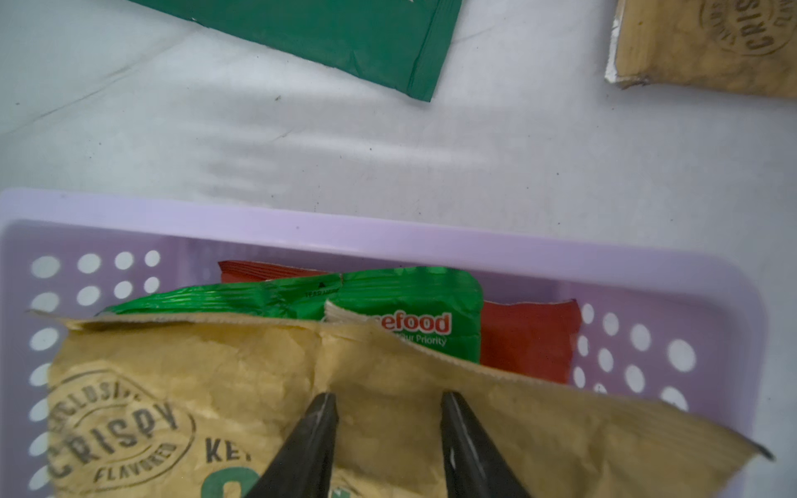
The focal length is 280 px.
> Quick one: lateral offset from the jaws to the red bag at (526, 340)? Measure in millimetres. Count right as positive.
+67
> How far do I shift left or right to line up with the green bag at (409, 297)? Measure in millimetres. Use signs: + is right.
+8
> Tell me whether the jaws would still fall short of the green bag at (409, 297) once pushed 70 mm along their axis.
No.
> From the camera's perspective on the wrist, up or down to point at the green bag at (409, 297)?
up
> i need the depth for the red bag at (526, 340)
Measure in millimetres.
137
